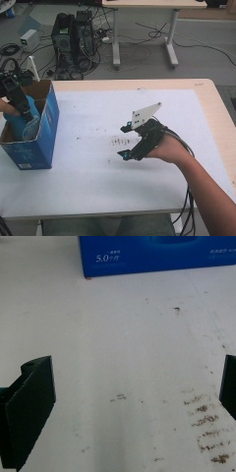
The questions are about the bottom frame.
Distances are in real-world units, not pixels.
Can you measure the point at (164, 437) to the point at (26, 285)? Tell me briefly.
Approximately 0.269 metres.
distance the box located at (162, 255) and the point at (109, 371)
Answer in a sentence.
They're about 0.190 metres apart.
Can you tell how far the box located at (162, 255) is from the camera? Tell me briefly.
0.305 metres or so.
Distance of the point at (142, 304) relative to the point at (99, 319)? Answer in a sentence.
It comes to 0.062 metres.
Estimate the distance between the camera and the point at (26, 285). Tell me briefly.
0.304 metres or so.
